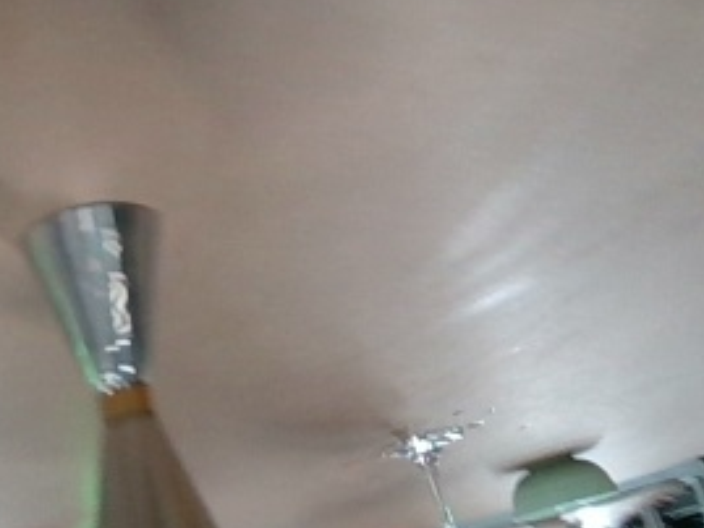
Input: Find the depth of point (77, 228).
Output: 10.6 in
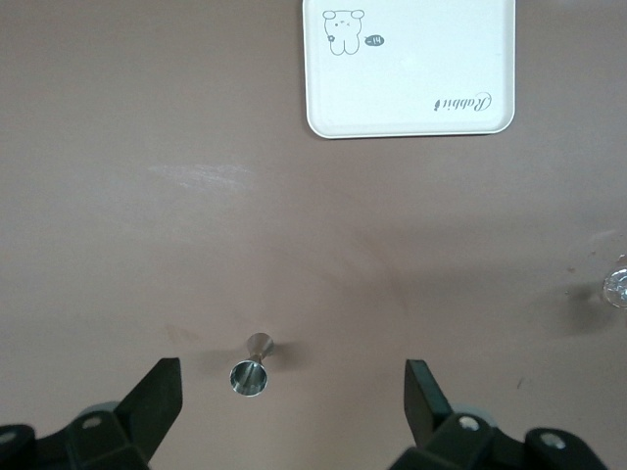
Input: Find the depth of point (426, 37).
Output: 21.7 in
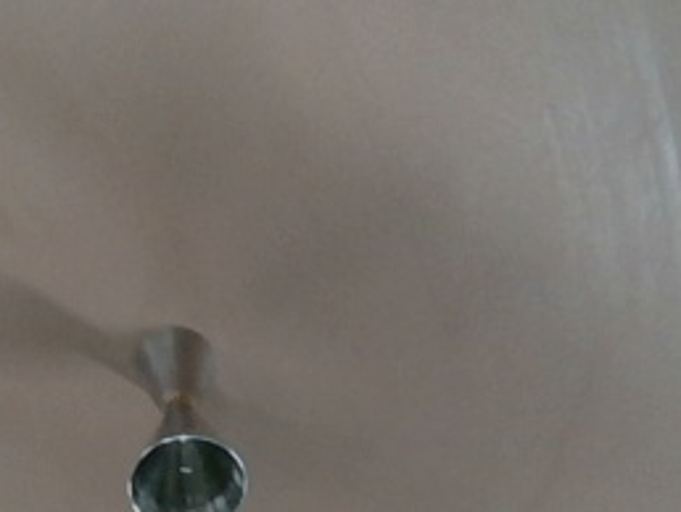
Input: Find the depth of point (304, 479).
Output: 21.4 in
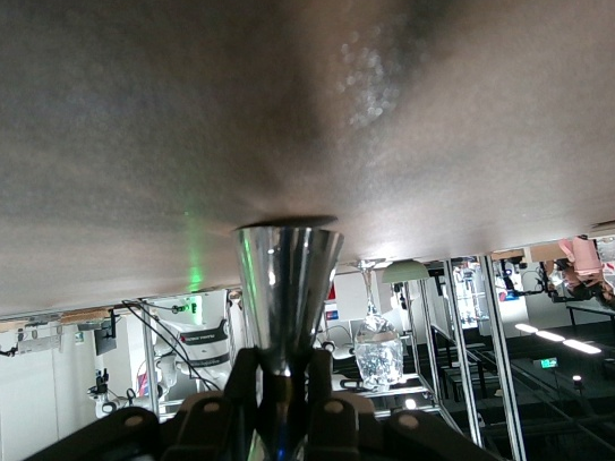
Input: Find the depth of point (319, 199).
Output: 4.7 in
